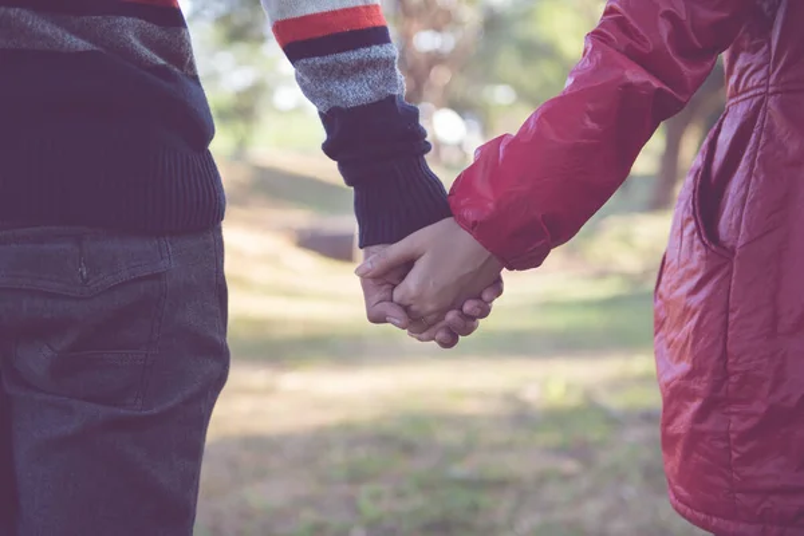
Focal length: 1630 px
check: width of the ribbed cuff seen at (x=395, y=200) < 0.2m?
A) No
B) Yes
B)
